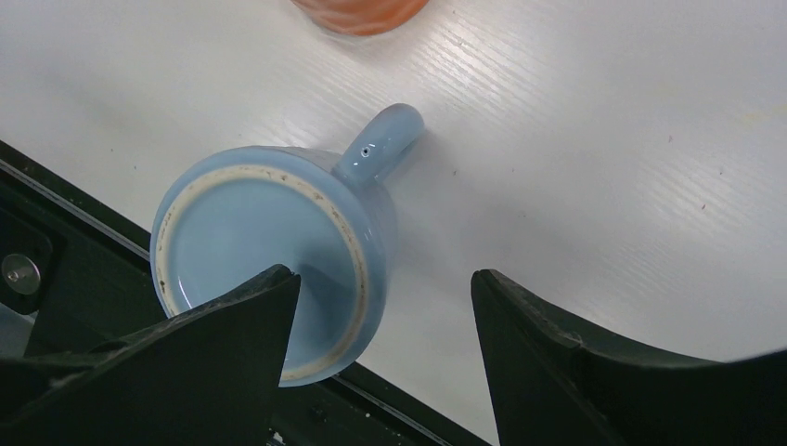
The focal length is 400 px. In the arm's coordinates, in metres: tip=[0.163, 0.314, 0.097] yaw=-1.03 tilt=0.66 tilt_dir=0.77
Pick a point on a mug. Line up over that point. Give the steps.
Mug: at (266, 206)
Spot straight below the gripper: (383, 270)
Gap right in the image: about -0.042 m
Gap up in the image: about 0.023 m
Image right, in the arm's axes = (cos(yaw), sin(yaw)) = (cos(-1.03), sin(-1.03)) = (0.515, -0.857)
Image up, in the arm's axes = (-sin(yaw), cos(yaw)) = (0.857, 0.515)
Move = gap right * image right + gap up * image up = -0.042 * (0.515, -0.857) + 0.023 * (0.857, 0.515) = (-0.002, 0.048) m
Goal = tip + move = (0.163, 0.314) + (-0.002, 0.048) = (0.161, 0.362) m
Distance to move = sqrt((-0.002)^2 + 0.048^2) = 0.048 m
Lined up already (within 0.02 m)? 0.048 >= 0.02, so no
